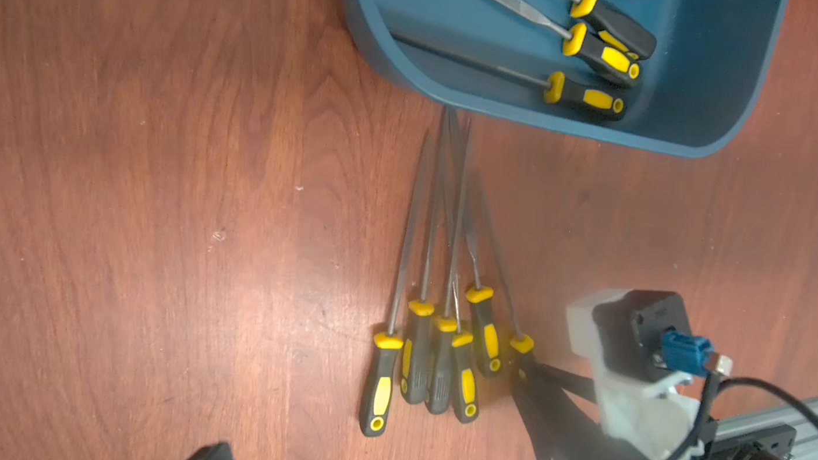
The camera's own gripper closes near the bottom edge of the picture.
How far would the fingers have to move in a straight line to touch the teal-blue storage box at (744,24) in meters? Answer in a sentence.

Measured at the fingertips, my distance to the teal-blue storage box at (744,24) is 0.293 metres.

